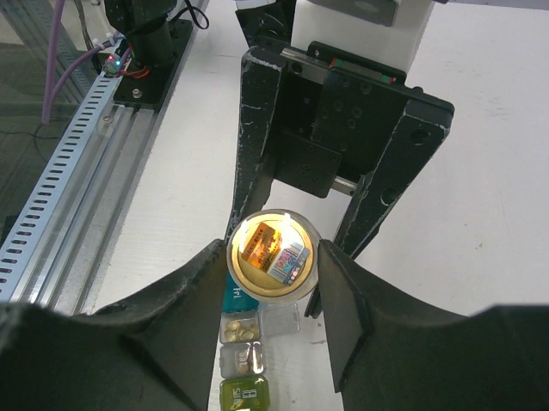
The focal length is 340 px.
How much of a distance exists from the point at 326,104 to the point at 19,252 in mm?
383

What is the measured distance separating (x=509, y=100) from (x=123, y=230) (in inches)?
22.13

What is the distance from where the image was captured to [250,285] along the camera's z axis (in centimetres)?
14.5

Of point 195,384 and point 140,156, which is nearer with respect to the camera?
point 195,384

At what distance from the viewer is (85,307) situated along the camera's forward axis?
0.342 metres

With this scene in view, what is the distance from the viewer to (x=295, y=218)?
148 mm

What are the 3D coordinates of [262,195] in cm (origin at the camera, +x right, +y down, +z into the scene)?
(-0.8, -0.6, 20.8)

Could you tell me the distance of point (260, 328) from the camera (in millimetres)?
317

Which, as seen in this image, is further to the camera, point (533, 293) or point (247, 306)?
point (533, 293)

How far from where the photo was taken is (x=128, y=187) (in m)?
0.411

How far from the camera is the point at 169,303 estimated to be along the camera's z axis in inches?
3.08

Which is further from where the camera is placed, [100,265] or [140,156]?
[140,156]

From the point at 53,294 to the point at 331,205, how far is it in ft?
1.045

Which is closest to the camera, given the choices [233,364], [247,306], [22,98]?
[233,364]

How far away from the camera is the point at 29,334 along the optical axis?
0.034 metres

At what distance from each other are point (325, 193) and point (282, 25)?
0.422 feet

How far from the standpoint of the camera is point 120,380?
53 millimetres

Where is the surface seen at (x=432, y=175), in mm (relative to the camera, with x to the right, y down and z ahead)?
(200, -38, 421)

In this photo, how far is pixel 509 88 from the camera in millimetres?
501

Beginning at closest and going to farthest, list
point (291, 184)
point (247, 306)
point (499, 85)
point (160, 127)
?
point (291, 184) < point (247, 306) < point (160, 127) < point (499, 85)

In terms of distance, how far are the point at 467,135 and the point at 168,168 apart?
0.403 m

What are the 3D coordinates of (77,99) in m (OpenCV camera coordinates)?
(-0.599, -0.323, 1.015)

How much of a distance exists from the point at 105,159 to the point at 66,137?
0.240 ft
